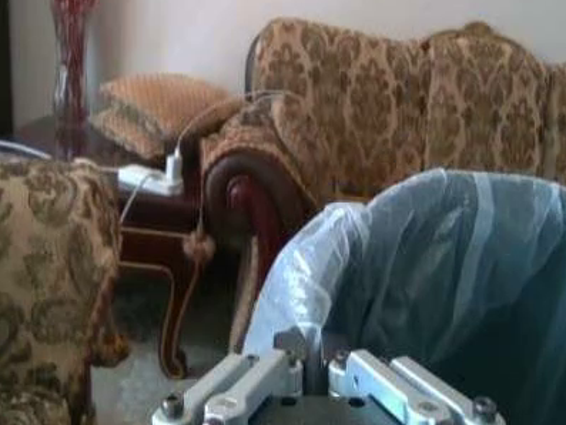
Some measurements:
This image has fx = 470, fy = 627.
1. Which is further into the scene, the surface at (144, 342) or the surface at (461, 54)?
surface at (461, 54)
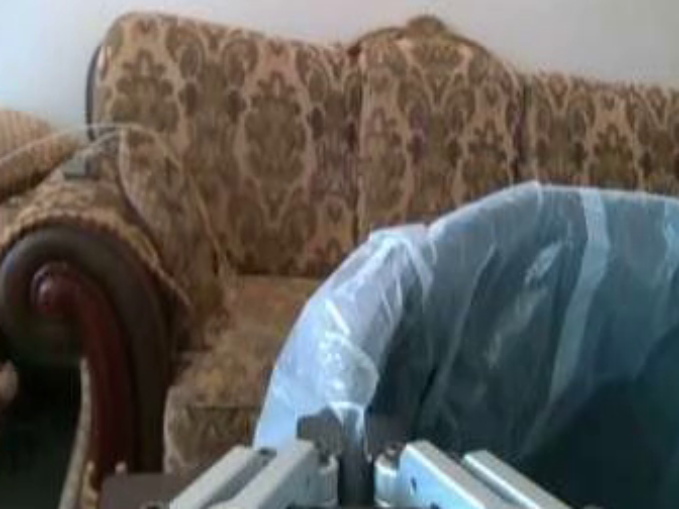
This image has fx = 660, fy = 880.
2. Which is further into the scene, the surface at (591, 17) or the surface at (156, 382)?
surface at (591, 17)
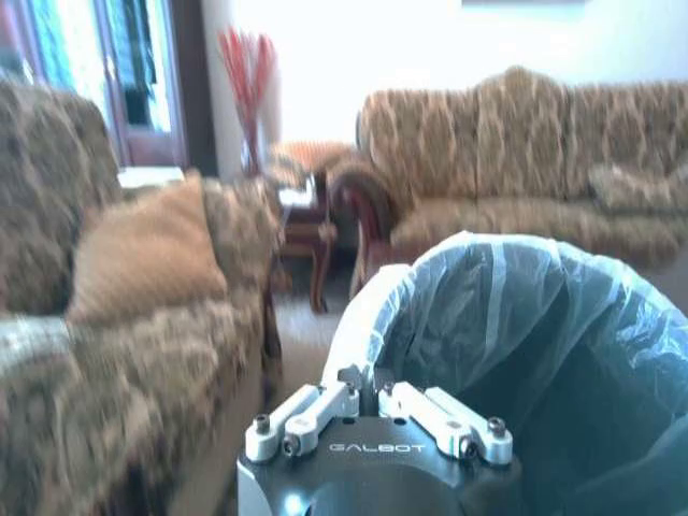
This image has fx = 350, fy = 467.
3. Which is further into the scene, the surface at (592, 47) or the surface at (414, 277)?
surface at (592, 47)
